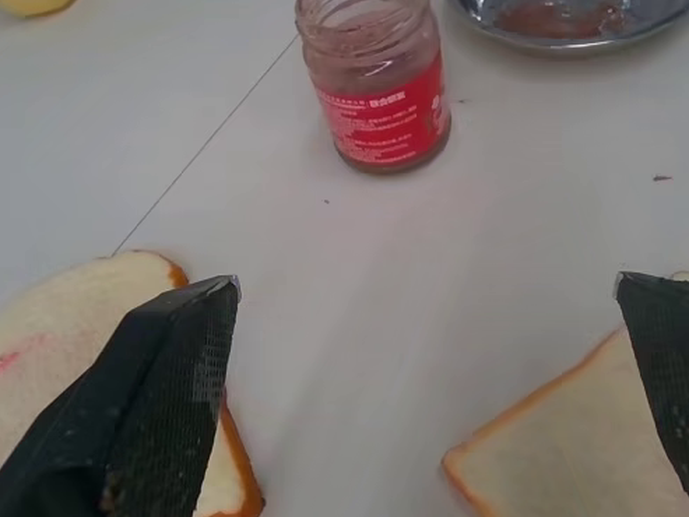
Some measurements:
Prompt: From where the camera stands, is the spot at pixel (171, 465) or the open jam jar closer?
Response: the spot at pixel (171, 465)

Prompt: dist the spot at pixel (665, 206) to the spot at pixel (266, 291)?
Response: roughly 0.17 m

